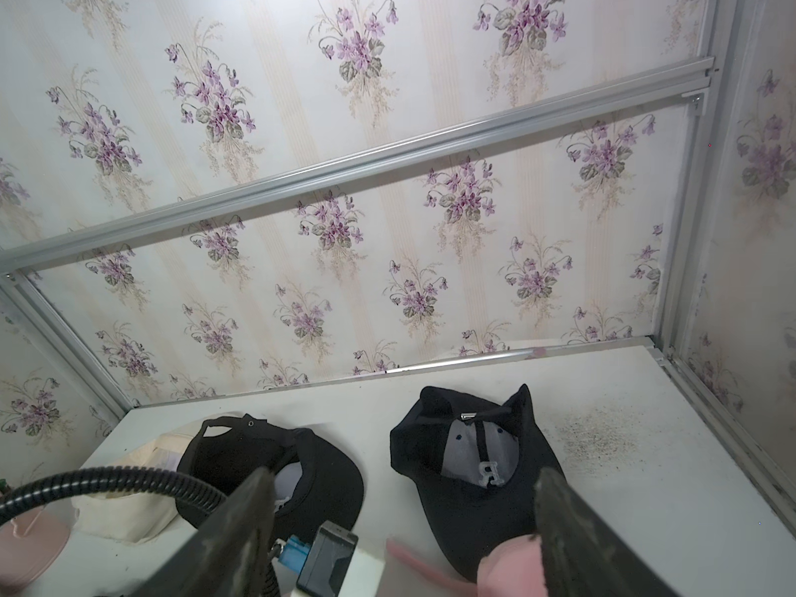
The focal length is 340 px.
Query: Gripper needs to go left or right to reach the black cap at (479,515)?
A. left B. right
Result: B.
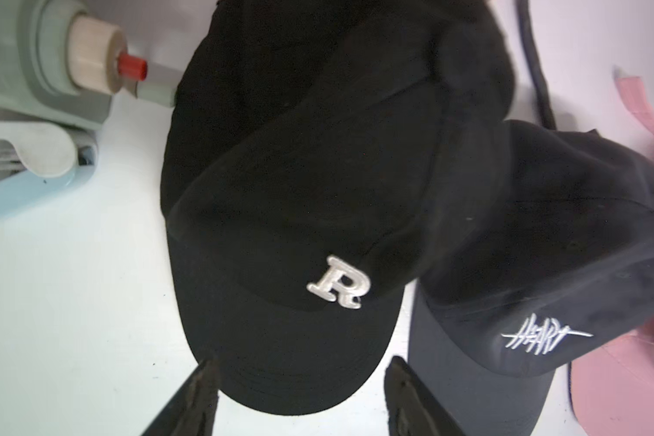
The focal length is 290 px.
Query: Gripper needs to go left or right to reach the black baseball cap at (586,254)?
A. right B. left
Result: A.
